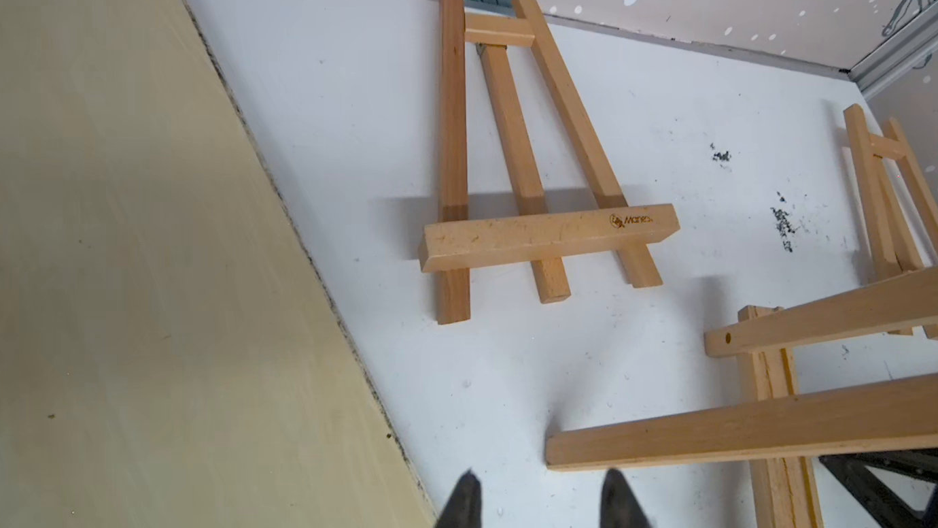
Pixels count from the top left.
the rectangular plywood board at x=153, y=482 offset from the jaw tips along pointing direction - 69 mm.
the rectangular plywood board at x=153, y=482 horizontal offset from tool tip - Left 167 mm.
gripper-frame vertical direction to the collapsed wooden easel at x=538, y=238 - Down.
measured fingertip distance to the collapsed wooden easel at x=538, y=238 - 206 mm.
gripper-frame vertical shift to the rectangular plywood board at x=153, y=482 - Down 93 mm.
